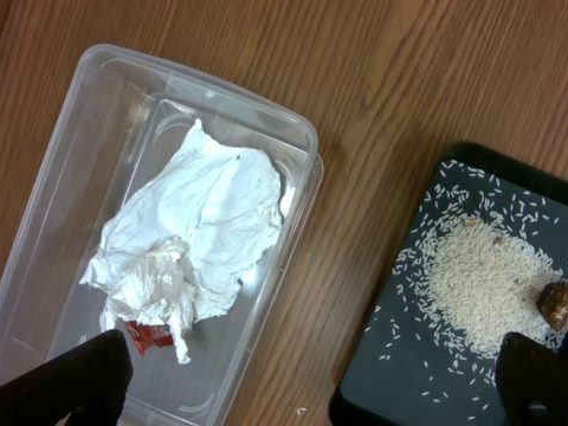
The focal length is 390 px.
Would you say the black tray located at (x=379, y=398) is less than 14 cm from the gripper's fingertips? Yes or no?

no

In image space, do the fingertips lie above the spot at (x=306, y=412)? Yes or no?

yes

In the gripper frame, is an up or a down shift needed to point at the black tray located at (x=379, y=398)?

down

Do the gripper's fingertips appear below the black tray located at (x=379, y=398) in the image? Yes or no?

no

